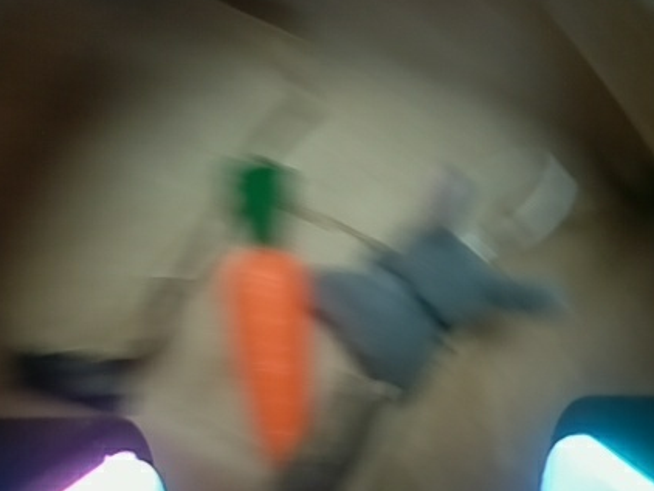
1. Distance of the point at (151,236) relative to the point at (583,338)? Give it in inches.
6.5 in.
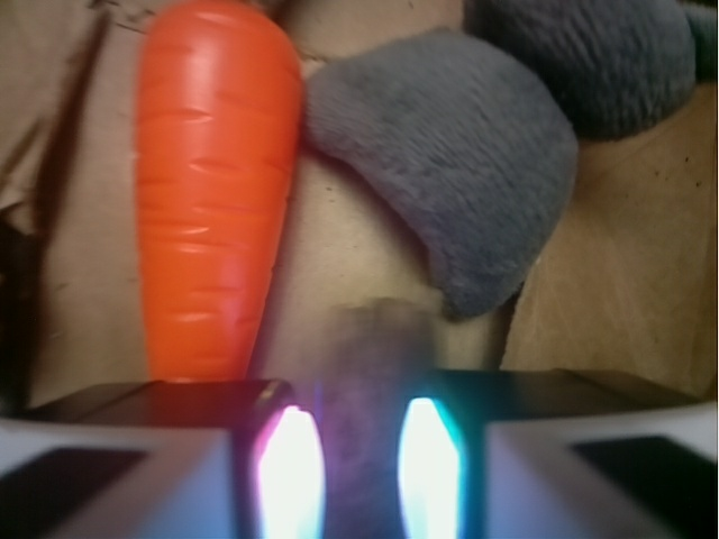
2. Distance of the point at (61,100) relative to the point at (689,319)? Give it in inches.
6.1 in.
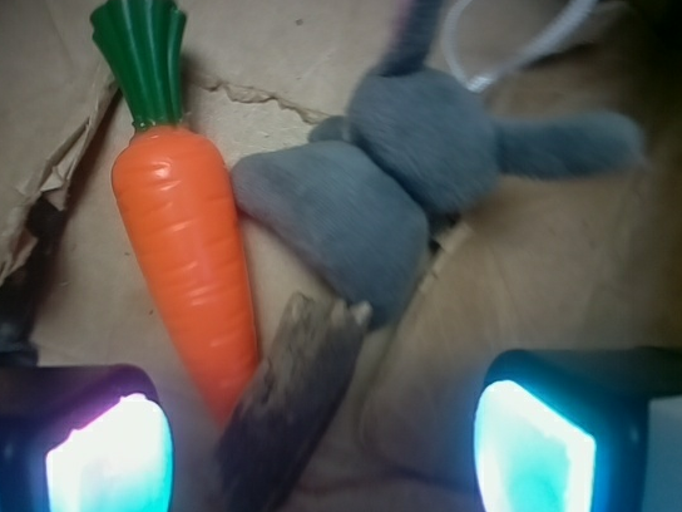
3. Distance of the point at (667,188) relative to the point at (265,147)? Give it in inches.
4.6 in.
